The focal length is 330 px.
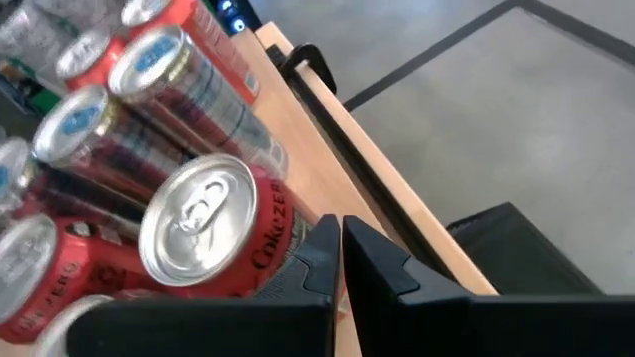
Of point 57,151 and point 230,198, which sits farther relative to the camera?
point 57,151

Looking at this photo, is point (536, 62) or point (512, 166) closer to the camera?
point (512, 166)

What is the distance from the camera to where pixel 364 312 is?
0.254 feet

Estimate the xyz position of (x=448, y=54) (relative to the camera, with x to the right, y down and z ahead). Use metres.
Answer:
(0.614, -0.582, 1.512)

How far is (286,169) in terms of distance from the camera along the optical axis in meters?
0.27

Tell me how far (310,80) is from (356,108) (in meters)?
1.06

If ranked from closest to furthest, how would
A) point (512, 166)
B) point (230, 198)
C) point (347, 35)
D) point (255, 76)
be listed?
1. point (230, 198)
2. point (255, 76)
3. point (512, 166)
4. point (347, 35)

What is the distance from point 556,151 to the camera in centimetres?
112.9

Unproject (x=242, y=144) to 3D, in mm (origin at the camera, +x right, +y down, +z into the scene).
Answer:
(-51, -23, 222)

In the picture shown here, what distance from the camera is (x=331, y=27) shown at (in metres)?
1.95

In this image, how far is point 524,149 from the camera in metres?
1.17

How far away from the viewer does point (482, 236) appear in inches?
26.10

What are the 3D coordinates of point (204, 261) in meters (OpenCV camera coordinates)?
(-0.041, 0.030, 0.118)

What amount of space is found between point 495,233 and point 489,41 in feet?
3.84

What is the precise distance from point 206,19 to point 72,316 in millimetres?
226

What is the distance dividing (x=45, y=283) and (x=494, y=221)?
2.349 feet

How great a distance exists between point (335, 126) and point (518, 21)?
1470mm

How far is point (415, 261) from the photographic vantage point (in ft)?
0.24

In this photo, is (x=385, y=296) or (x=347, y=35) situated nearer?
(x=385, y=296)

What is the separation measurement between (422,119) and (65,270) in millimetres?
1394

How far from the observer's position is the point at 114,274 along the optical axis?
0.17m

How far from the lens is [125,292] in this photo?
171 millimetres

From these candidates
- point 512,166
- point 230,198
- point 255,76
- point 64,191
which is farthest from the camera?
point 512,166
